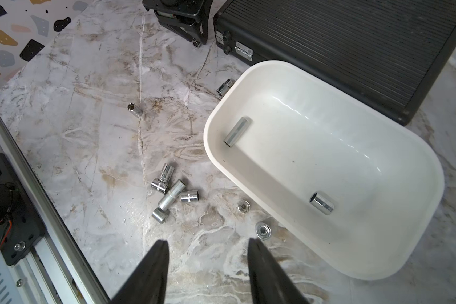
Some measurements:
Prompt: If the gripper visits the long socket at [237, 132] and then comes home, is the outward part of the trip rightward as seen from the wrist camera?
Response: yes

Prompt: In Hebrew reading order, which of the short socket at [322, 203] or the long socket at [237, 132] would be read last?
Response: the long socket

Prompt: If you read the image row by row starting at the bottom edge, which of the short socket at [322, 203] or the long socket at [237, 132] comes up first?
Response: the short socket

